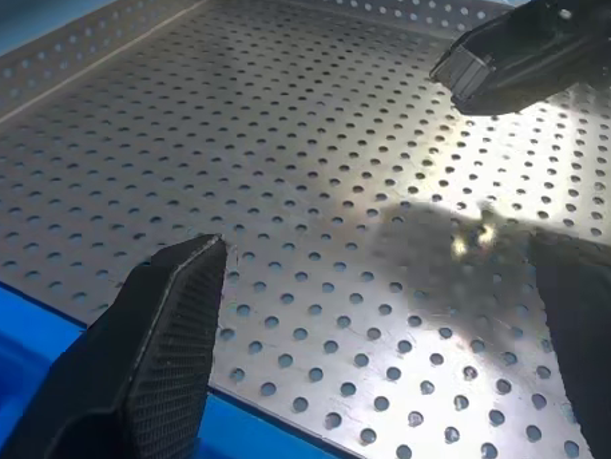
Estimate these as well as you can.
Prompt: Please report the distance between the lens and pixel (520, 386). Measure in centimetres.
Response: 21.9

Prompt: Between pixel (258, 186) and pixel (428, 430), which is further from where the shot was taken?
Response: pixel (258, 186)

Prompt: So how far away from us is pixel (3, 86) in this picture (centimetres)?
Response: 35.3

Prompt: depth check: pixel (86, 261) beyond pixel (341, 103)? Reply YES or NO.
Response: NO

